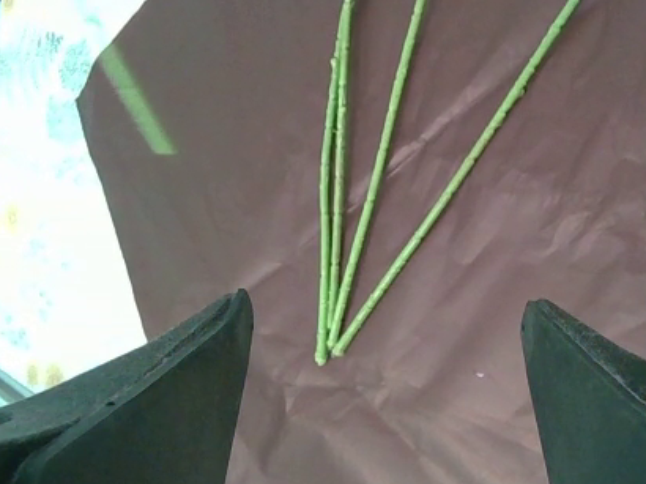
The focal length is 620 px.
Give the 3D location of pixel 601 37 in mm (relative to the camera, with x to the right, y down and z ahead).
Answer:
(133, -98, 280)

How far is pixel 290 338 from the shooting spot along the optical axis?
0.402 m

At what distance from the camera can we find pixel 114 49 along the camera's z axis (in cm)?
55.7

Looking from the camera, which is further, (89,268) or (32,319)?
(32,319)

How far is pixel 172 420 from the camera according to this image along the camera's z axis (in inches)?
3.96

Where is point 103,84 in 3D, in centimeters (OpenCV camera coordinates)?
(-19.2, -13.9, 56.5)

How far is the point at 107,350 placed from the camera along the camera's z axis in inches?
21.14

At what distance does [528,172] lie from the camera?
30.1cm

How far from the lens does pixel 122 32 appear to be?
1.803ft

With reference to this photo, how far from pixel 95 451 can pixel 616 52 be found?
0.282 m

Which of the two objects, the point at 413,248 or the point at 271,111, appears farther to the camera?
the point at 271,111

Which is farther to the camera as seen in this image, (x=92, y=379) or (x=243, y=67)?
(x=243, y=67)

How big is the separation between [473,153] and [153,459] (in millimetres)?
261

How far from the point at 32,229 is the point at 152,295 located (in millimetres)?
207

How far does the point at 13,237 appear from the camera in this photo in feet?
2.155

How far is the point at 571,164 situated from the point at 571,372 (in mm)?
206

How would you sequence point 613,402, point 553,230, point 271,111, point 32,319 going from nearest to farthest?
1. point 613,402
2. point 553,230
3. point 271,111
4. point 32,319

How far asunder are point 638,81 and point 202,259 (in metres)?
0.314

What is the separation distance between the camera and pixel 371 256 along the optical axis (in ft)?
1.191

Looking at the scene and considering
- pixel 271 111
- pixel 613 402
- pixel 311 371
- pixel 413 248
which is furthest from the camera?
pixel 271 111

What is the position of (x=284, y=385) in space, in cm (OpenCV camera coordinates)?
(-2.4, 9.2, 40.4)

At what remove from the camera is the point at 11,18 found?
692mm

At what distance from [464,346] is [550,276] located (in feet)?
0.197
